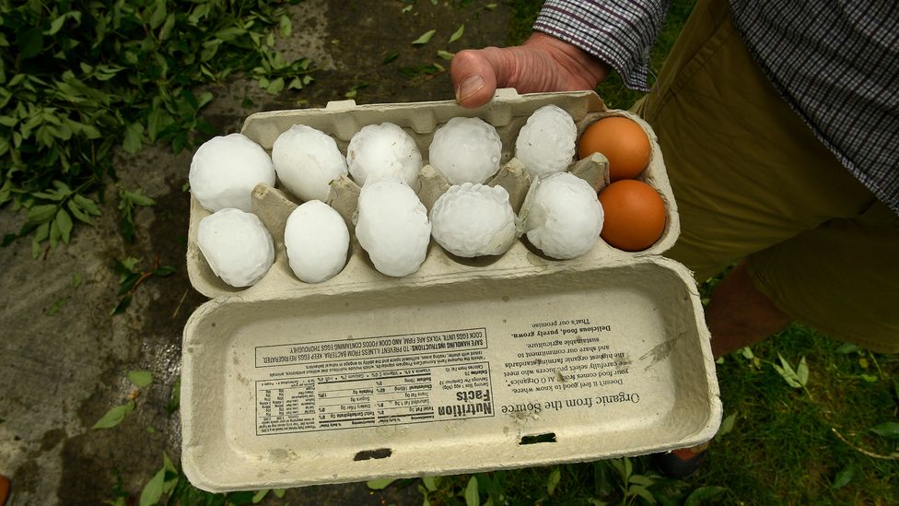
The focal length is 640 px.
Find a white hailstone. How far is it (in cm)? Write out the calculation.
Position in the image: (392, 227)
Endpoints: (379, 179), (405, 275)
Size in pixels = sqrt((405 - 379)**2 + (275 - 179)**2) = 99 px
Actual size ~ 5.3 cm
Depth = focal length * actual size / size in pixels = 640 * 5.3 / 99 = 34.3 cm
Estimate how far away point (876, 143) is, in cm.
31.9
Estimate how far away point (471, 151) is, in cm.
36.2
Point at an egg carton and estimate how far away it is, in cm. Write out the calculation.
Position in the image: (443, 336)
Endpoints: (185, 362), (701, 314)
Size in pixels = sqrt((701 - 185)**2 + (362 - 314)**2) = 518 px
Actual size ~ 30.9 cm
Depth = focal length * actual size / size in pixels = 640 * 30.9 / 518 = 38.2 cm
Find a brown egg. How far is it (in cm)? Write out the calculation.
Position in the image: (632, 215)
Endpoints: (624, 180), (638, 251)
Size in pixels = sqrt((638 - 624)**2 + (251 - 180)**2) = 72 px
Actual size ~ 4.1 cm
Depth = focal length * actual size / size in pixels = 640 * 4.1 / 72 = 36.4 cm
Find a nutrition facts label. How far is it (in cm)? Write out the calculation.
Position in the image: (372, 382)
Endpoints: (256, 393), (488, 370)
Size in pixels = sqrt((488 - 256)**2 + (393 - 370)**2) = 233 px
Actual size ~ 14.1 cm
Depth = focal length * actual size / size in pixels = 640 * 14.1 / 233 = 38.7 cm
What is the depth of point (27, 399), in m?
0.536
